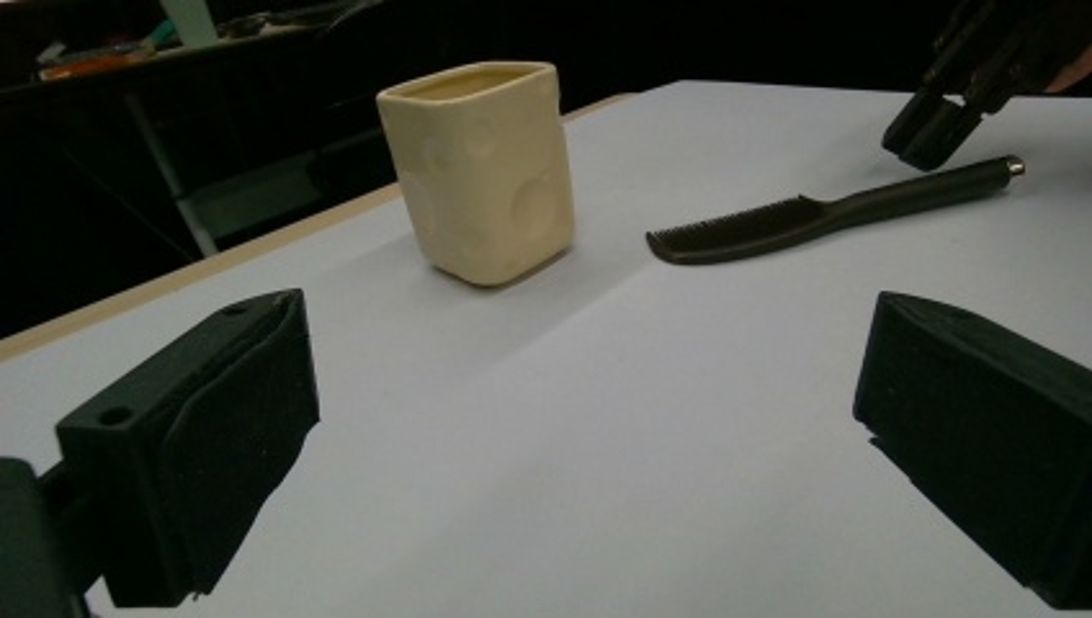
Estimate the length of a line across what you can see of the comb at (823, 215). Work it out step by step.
True size ~ 23.6 cm
Endpoints: (658, 255), (1024, 167)
Size in the image = sqrt((1024 - 658)**2 + (255 - 167)**2) = 376 px
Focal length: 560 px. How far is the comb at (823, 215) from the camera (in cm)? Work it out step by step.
Distance = focal length * true size / size in the image = 560 * 23.6 / 376 = 35.1 cm
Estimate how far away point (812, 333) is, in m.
0.26
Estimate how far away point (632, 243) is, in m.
0.36
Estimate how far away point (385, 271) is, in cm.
37.1
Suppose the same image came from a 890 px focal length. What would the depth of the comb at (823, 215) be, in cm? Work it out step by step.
Distance = focal length * true size / size in the image = 890 * 23.6 / 376 = 55.9 cm
